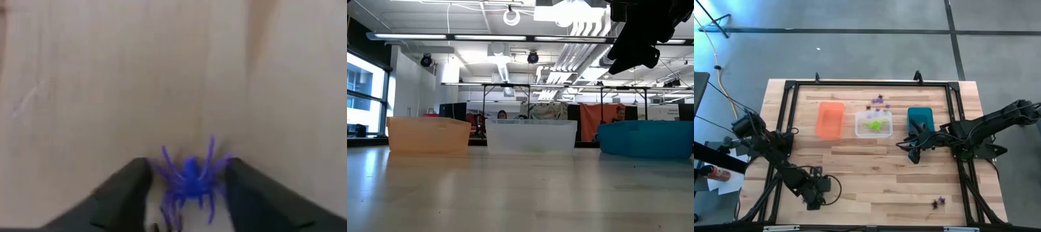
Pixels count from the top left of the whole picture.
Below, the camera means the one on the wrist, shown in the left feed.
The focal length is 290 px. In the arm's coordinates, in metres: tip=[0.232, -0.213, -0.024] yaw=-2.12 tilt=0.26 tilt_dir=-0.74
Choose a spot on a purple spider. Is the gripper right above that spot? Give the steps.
Purple spider: pixel (189, 178)
Spot straight below the gripper: (188, 172)
Offset right in the image ≈ -0.002 m
Offset up in the image ≈ 0.001 m
Image right, in the arm's axes = (cos(yaw), sin(yaw)) = (cos(-2.12), sin(-2.12)) = (-0.522, -0.853)
Image up, in the arm's axes = (-sin(yaw), cos(yaw)) = (0.853, -0.522)
Move = offset right × image right + offset up × image up = -0.002 × (-0.522, -0.853) + 0.001 × (0.853, -0.522) = (0.002, 0.001) m
Goal = tip + move = (0.232, -0.213) + (0.002, 0.001) = (0.234, -0.212) m
Length of the move = √(0.002² + 0.001²) = 0.002 m
Lined up (within 0.02 m)? 0.002 < 0.02, so yes
